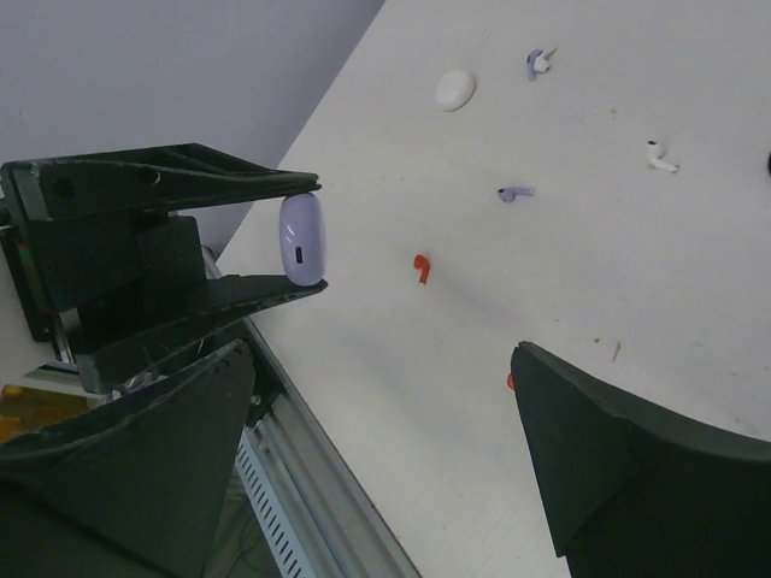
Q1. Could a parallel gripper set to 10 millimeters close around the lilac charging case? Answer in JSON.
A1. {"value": false}

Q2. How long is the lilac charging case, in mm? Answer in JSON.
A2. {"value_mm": 45}

